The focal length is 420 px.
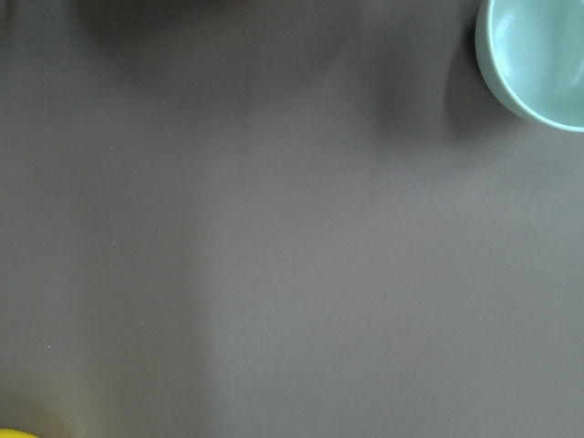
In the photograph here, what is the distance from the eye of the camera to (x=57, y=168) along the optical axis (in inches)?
11.91

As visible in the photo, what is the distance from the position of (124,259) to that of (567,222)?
34.4cm

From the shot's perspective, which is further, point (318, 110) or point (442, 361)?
point (442, 361)

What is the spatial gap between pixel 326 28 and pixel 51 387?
1.112 feet

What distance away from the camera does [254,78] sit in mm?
304

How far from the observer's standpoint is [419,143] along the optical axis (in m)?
0.318

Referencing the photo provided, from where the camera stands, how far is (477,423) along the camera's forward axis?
0.351 m

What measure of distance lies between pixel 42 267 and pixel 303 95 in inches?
9.06

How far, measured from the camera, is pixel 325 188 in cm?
31.8

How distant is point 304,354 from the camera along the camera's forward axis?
0.333 metres

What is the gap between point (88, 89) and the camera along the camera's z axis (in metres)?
0.297

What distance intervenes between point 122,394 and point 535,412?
0.338m

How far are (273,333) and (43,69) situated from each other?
0.253 meters

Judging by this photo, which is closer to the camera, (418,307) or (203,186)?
(203,186)

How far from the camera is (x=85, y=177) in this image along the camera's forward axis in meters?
0.305

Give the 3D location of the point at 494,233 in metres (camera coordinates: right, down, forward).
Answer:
(0.158, 0.012, 0.331)

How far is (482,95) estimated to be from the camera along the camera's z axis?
31.7cm

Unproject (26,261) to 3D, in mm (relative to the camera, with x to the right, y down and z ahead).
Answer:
(-196, 32, 309)

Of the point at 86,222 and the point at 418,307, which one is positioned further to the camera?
the point at 418,307

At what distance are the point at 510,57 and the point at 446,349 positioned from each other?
0.750 ft

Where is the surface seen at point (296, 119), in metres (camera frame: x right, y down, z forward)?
(0.002, -0.072, 0.310)
